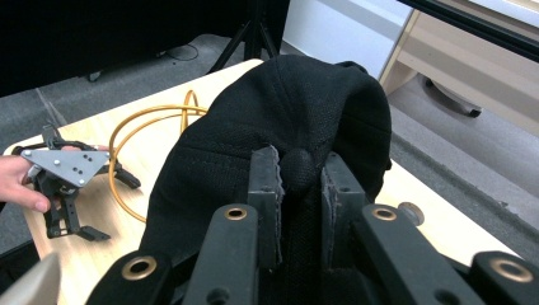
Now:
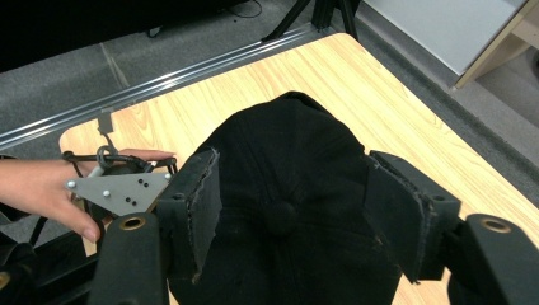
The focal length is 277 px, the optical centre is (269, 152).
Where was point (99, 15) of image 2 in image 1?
[36, 62]
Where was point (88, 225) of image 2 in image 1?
[39, 198]
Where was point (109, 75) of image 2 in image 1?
[48, 118]
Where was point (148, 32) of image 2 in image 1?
[88, 77]
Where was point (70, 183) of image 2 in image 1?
[26, 152]
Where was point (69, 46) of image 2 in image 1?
[0, 92]
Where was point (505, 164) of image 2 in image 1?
[414, 162]
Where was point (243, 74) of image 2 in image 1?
[175, 92]
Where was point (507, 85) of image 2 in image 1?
[408, 101]
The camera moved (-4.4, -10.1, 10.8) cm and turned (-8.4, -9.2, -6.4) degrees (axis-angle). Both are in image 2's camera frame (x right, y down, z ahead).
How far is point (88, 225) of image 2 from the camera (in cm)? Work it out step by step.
Match in image 1: (39, 198)
Lens distortion: small
With the camera's turn undone = (39, 198) rotated by (8.4, 9.2, 6.4) degrees = (106, 134)
Shift in y = 134 − 225 = -91 px
Pixels from centre = 134 − 152 = -18 px
Depth = (focal length × move down − pixels from centre × move ahead) ÷ shift = (277 × (-10.1) − (-18) × 10.8) ÷ (-91) = (-2797.7 − (-194.4)) ÷ (-91) = -2603.3 ÷ (-91) = 28.6 cm
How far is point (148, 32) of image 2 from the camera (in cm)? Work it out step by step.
Match in image 1: (88, 77)
Lens distortion: small
With the camera's turn undone = (88, 77) rotated by (8.4, 9.2, 6.4) degrees = (149, 23)
Shift in y = 23 − 32 = -9 px, too small to triangulate
Depth by eye ≈ 147.7 cm
